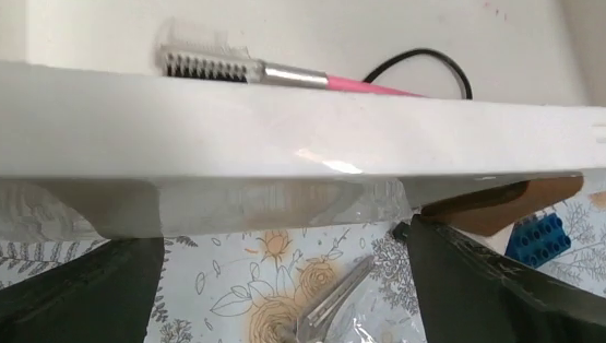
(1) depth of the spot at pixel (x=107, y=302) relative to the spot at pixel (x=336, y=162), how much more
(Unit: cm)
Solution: 2.6 cm.
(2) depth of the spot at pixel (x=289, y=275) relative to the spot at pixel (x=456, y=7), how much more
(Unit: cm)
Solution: 11.1 cm.
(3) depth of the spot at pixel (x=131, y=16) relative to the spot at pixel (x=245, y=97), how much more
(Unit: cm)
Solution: 7.1 cm.
